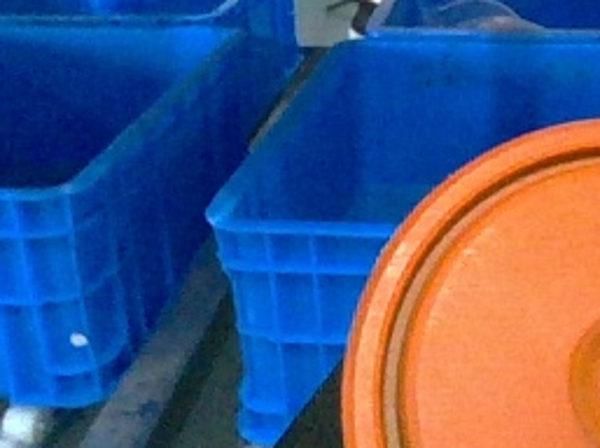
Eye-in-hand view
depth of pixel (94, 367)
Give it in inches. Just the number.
26.6

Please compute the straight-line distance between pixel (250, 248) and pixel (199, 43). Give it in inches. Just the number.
18.5

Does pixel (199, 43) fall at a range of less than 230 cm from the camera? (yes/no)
Yes.

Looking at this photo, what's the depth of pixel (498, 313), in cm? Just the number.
6.8

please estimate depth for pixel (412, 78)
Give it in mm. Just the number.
934

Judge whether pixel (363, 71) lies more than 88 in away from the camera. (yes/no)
No.

